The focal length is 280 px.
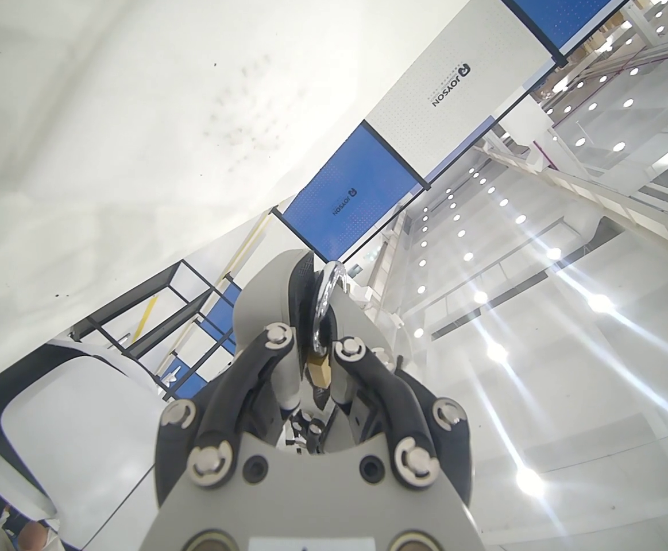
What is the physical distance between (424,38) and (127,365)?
750mm

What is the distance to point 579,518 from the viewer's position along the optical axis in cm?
500.6

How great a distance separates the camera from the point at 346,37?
0.701 ft

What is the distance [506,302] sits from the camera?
8403 millimetres

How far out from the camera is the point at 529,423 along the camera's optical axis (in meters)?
6.754

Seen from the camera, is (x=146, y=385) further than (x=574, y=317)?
No

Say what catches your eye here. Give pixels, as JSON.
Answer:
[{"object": "silver shackle", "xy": [327, 301]}]

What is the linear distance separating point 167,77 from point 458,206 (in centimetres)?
1219.3

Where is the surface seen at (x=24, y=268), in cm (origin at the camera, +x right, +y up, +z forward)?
(-17.1, 0.4, 13.3)

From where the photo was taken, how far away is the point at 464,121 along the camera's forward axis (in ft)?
8.137

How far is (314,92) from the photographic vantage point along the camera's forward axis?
25.1 centimetres

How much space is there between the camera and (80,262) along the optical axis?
173 mm

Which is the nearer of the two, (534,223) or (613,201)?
(613,201)

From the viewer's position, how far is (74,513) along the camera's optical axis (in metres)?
0.293

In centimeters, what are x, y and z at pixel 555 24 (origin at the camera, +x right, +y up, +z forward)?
(170.8, 192.9, 198.3)

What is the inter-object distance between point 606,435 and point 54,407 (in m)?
8.407

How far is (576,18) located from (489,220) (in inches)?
344.93

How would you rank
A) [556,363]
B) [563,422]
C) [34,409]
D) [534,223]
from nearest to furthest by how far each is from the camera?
[34,409]
[563,422]
[556,363]
[534,223]
